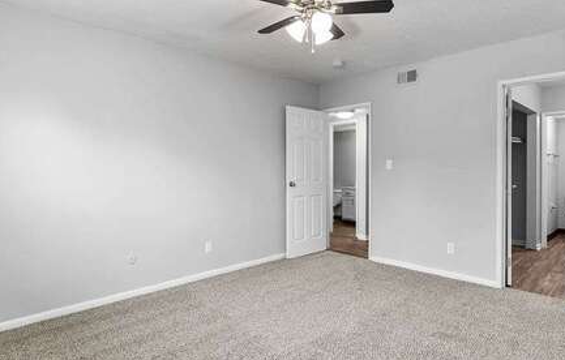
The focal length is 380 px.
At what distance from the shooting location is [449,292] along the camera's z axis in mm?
3643

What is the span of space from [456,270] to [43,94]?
4.27m

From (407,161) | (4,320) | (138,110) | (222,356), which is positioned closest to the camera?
(222,356)

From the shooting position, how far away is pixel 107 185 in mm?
3524

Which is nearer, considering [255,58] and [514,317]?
[514,317]

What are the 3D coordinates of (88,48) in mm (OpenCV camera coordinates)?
(-1684, -1147, 3341)

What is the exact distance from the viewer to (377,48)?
3861mm

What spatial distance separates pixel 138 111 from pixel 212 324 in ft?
6.74

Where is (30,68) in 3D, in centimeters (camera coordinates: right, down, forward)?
(-198, -89, 306)

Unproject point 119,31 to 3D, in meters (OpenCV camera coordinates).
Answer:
(-1.49, -1.36, 3.50)

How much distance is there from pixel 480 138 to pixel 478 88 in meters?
0.53

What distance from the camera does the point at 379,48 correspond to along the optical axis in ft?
12.7

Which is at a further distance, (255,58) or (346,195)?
(346,195)

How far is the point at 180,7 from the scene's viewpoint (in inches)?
116

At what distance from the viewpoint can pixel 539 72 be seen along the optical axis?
3.41 m

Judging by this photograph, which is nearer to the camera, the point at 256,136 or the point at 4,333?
the point at 4,333

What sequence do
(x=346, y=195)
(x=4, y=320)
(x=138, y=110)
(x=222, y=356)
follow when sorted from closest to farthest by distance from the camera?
1. (x=222, y=356)
2. (x=4, y=320)
3. (x=138, y=110)
4. (x=346, y=195)

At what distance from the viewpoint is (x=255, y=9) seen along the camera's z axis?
2.97m

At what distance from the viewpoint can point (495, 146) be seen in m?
3.76

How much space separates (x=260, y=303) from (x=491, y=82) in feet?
10.3

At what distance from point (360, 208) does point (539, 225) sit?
8.60ft

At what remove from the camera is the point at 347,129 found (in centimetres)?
886

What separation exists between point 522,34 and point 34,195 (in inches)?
176
